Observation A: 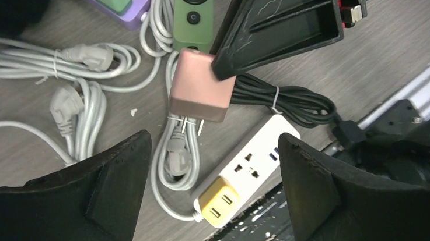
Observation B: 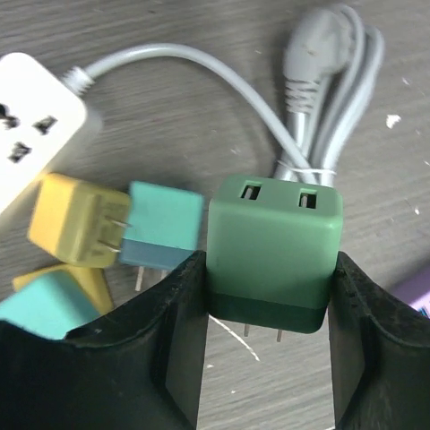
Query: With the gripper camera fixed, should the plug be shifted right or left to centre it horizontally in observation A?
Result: Right
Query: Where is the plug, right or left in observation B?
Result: Left
